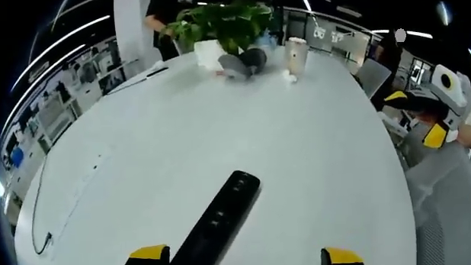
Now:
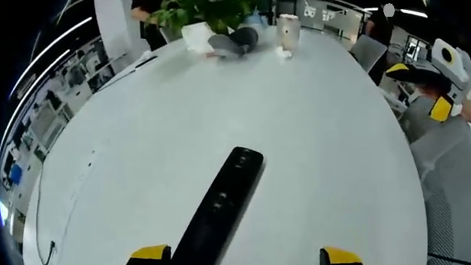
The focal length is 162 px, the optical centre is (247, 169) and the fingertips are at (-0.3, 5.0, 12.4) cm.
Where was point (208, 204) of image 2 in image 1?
[205, 222]
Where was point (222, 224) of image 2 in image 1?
[217, 240]
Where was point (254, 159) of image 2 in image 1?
[251, 183]
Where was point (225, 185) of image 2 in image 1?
[222, 205]
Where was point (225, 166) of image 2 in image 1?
[224, 188]
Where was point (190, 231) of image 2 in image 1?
[188, 245]
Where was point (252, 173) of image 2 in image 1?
[249, 195]
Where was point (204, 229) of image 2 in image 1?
[201, 243]
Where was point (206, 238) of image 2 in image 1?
[202, 250]
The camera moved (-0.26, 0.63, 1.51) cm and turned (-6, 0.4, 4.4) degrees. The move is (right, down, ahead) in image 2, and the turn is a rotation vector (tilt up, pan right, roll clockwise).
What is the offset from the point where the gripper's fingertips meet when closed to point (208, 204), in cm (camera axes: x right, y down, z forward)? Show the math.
In image 1: (205, 222)
Lens distortion: small
With the camera's turn undone = (205, 222) rotated by (6, -0.4, -4.4) degrees = (208, 207)
Parallax in y = 207 - 204 = 3 px, too small to triangulate
Estimated depth ~ 14.7 cm
Right of the camera ~ -3.7 cm
Down from the camera ~ 3.3 cm
Offset = (right, down, depth) - fingertips = (-3.7, 3.3, 14.7) - (-0.3, 5.0, 12.4) = (-3.4, -1.7, 2.3) cm
Between the fingers? no
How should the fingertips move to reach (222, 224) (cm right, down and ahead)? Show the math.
In image 1: (217, 240)
Lens distortion: small
With the camera's turn undone = (217, 240) rotated by (6, -0.4, -4.4) degrees = (222, 223)
Parallax in y = 223 - 224 = -1 px, too small to triangulate
Estimated depth ~ 13.9 cm
Right of the camera ~ -2.3 cm
Down from the camera ~ 5.0 cm
Offset = (right, down, depth) - fingertips = (-2.3, 5.0, 13.9) - (-0.3, 5.0, 12.4) = (-2.0, 0.0, 1.5) cm
Between the fingers? maybe
